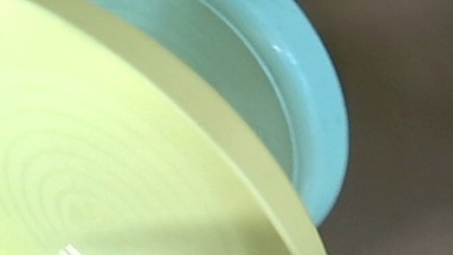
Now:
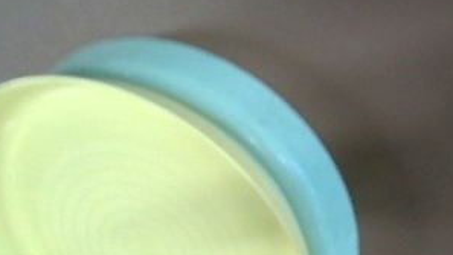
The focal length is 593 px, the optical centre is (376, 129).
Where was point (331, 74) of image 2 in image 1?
out of view
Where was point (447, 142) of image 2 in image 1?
[444, 27]
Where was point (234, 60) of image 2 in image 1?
out of view
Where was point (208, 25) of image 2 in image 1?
out of view
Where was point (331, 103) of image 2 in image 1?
out of view
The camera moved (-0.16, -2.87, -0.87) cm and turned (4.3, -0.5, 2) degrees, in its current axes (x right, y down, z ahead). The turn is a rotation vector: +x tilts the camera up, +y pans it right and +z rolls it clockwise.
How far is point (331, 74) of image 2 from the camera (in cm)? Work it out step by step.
Match in image 1: out of view, so can't triangulate
Estimated depth ~ 24.3 cm
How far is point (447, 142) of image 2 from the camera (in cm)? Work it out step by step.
Match in image 1: (444, 27)
Lens distortion: small
With the camera's turn undone = (444, 27) rotated by (-4.3, 0.5, -2) degrees = (446, 70)
Disparity in y = 70 - 142 = -72 px
Pixels from centre = 70 - 129 = -59 px
Depth = (focal length * move down - pixels from centre * move ahead) / disparity = (593 * (-2.87) - (-59) * (-0.87)) / (-72) = (-1701.91 - 51.33) / (-72) = -1753.24 / (-72) = 24.4 cm
